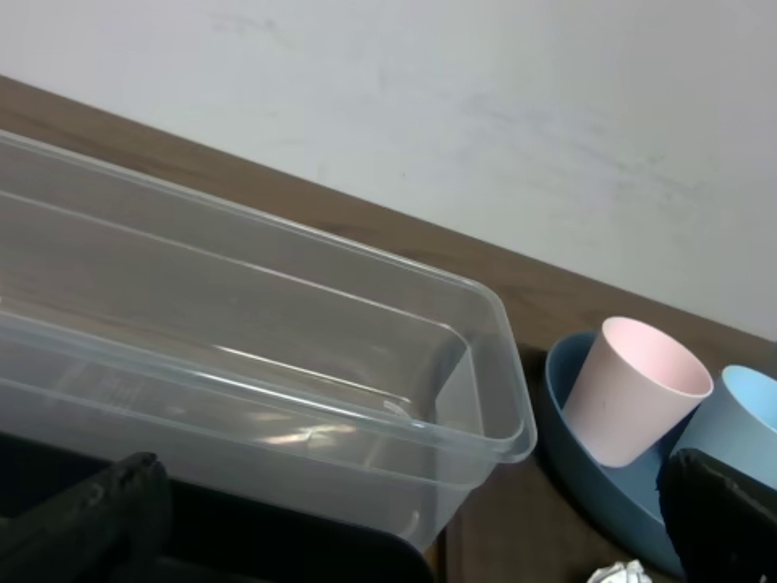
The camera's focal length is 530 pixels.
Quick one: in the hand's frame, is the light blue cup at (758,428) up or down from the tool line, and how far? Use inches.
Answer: It's 5.5 inches down.
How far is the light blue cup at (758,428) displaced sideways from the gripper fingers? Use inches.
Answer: 8.3 inches right, roughly.
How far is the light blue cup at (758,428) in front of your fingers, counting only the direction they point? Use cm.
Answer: 17.8 centimeters forward.
